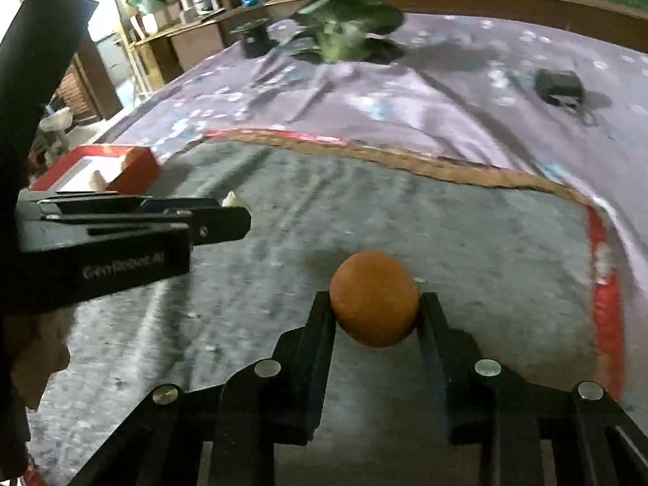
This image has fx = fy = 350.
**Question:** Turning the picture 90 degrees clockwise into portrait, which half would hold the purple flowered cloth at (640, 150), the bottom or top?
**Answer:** Bottom.

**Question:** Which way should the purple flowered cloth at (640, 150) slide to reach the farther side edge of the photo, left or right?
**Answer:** Left.

